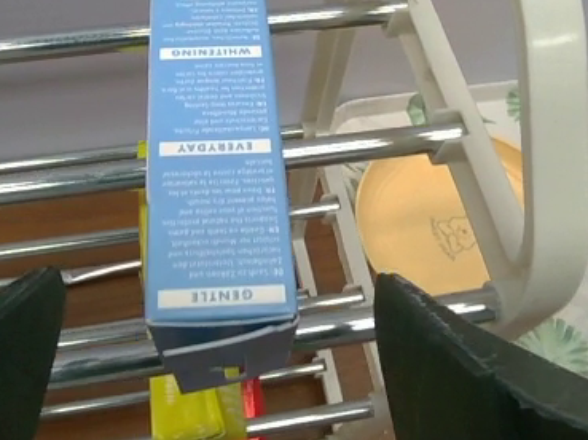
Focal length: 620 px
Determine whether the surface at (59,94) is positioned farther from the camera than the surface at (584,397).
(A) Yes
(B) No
(A)
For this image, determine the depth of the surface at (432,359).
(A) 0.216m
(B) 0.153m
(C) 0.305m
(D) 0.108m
(D)
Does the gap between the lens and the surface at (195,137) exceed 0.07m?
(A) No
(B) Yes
(B)
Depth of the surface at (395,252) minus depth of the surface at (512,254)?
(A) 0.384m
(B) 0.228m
(A)
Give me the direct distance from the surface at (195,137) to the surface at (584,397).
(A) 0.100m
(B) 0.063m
(A)
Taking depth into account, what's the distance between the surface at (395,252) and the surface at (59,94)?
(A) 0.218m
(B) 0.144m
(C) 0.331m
(C)
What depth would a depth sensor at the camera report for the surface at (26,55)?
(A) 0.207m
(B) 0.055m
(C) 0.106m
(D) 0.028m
(A)
